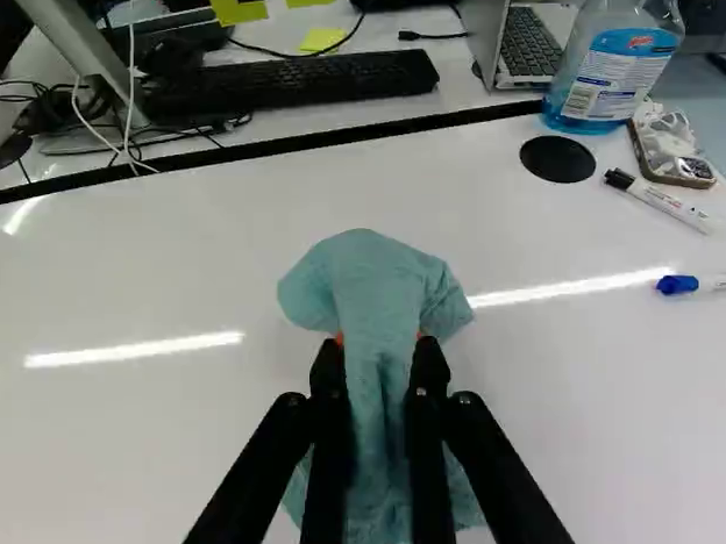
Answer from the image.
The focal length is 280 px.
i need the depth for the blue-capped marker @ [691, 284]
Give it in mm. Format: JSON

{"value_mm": 225}

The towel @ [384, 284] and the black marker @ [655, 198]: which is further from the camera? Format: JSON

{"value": "black marker"}

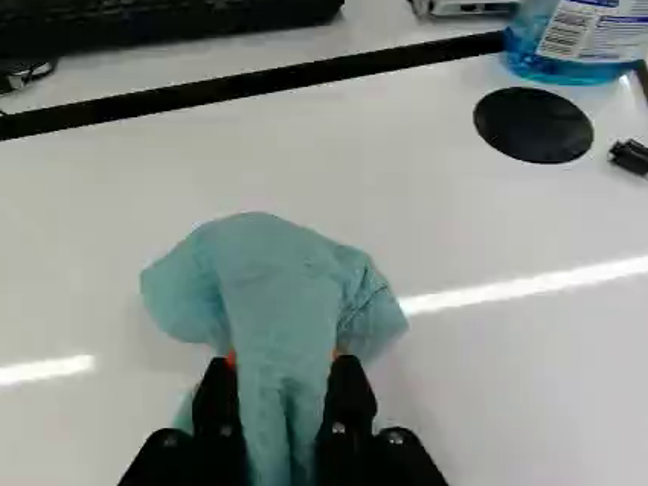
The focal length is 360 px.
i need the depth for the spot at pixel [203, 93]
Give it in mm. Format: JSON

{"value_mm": 342}

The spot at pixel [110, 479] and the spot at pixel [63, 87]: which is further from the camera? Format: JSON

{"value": "spot at pixel [63, 87]"}

